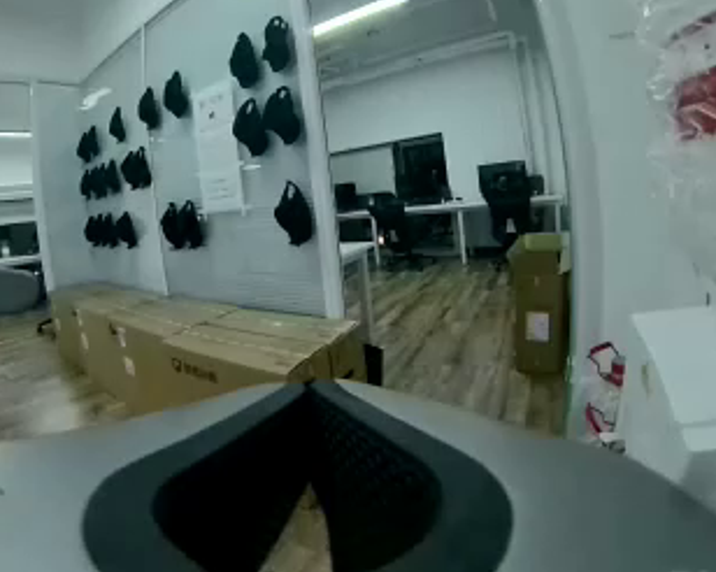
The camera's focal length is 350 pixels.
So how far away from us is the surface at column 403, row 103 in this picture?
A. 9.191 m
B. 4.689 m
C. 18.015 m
B
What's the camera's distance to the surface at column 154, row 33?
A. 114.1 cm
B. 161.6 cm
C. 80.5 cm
B
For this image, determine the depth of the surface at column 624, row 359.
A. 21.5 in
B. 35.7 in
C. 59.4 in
B
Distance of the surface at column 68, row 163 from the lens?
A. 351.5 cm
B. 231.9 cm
B
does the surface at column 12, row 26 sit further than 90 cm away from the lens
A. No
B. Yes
B
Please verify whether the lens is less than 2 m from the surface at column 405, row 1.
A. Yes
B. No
B
